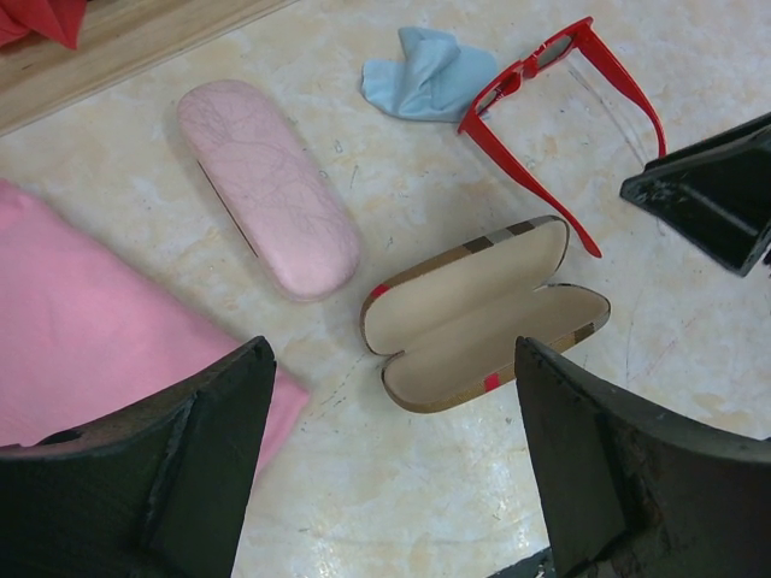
Operator: Is the gripper lined up with the small light blue cloth at <437, 81> to within 25 millimetres?
Robot: No
Operator: How far is the pink cloth at <94, 340> displaced sideways from the gripper fingers? Use millimeters. Tell me briefly.
Robot: Estimate: 166 millimetres to the left.
Operator: How far away along the pointing direction is the pink case at <271, 189> from the gripper fingertips? Use millimeters. Tell me briefly.
Robot: 151 millimetres in the pointing direction.
Operator: The pink case at <271, 189> left of the gripper?
Robot: Yes
Operator: Find: distance between gripper tips and the brown case at <446, 319>. Use millimeters. Tell me briefly.
Robot: roughly 180 millimetres
